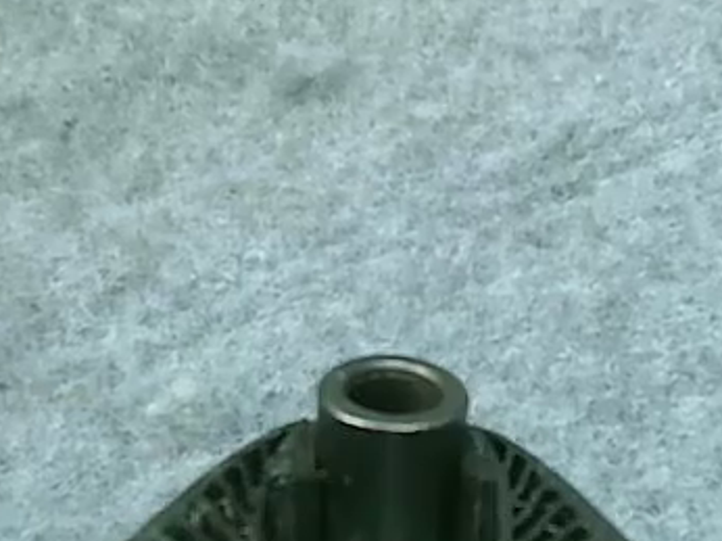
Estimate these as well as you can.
Camera distance of the spot at (x=236, y=232)? Tell me briefly.
I'd estimate 191 millimetres.
At what distance from the camera does the spot at (x=301, y=370) appear? Tell me briefly.
182 millimetres.
What's the distance from my viewpoint to the spot at (x=384, y=82)? Tell me briefly.
That's 191 millimetres.
Tell me how far it is between the spot at (x=535, y=72) and the spot at (x=384, y=82). Tell me briefly.
approx 30 millimetres
How far does the camera sit from the spot at (x=55, y=182)? Tell me briefly.
Its depth is about 204 millimetres.
